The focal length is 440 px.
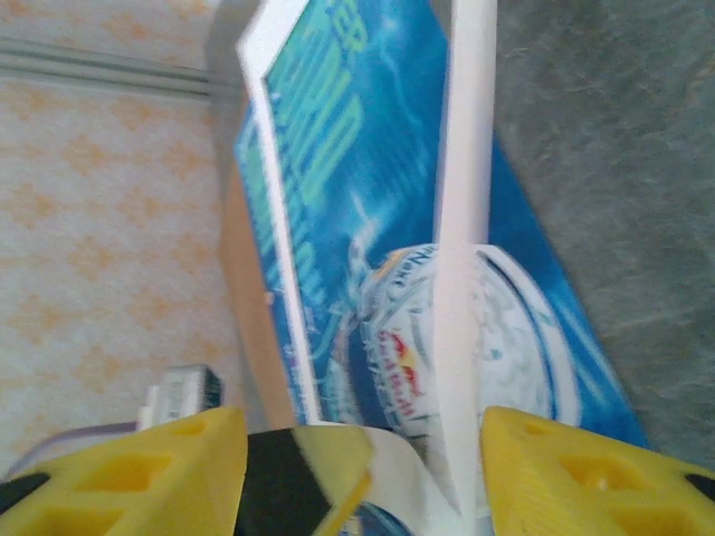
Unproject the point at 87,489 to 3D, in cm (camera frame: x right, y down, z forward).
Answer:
(-4.0, 3.3, 6.3)

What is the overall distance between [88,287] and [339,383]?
41.7cm

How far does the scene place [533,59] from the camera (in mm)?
164

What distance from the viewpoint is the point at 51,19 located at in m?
0.52

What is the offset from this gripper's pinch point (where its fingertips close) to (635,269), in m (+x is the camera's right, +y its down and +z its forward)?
(0.086, -0.034, 0.044)

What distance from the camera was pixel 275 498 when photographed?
0.568 ft

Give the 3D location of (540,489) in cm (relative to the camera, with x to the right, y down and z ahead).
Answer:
(2.7, 3.4, 6.5)

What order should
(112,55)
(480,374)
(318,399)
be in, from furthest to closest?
(112,55), (318,399), (480,374)

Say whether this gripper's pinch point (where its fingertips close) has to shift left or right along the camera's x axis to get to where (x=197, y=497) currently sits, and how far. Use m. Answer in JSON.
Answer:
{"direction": "left", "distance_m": 0.027}

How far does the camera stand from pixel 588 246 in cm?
15.0

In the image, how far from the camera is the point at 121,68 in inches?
23.63

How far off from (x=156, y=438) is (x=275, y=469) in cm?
11.7

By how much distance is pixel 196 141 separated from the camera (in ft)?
2.17

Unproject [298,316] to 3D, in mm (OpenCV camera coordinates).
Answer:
(-53, 44, 365)

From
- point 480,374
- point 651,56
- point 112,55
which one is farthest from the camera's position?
point 112,55

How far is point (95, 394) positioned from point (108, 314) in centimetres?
10.0

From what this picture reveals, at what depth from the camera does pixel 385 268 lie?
253 mm

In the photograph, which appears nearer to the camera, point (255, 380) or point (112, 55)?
point (255, 380)

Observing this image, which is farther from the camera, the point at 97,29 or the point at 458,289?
the point at 97,29

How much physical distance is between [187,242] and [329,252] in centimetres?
38.8

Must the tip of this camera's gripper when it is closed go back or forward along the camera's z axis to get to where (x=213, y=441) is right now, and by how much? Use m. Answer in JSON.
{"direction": "back", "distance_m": 0.017}

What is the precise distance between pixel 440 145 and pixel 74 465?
18.6cm

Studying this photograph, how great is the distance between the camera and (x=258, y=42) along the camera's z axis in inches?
16.12

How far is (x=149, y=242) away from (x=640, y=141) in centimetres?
60.3

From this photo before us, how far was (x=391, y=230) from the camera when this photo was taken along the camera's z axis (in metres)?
0.25

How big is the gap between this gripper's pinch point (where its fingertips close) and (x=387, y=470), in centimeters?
19.5

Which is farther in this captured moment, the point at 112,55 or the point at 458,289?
the point at 112,55
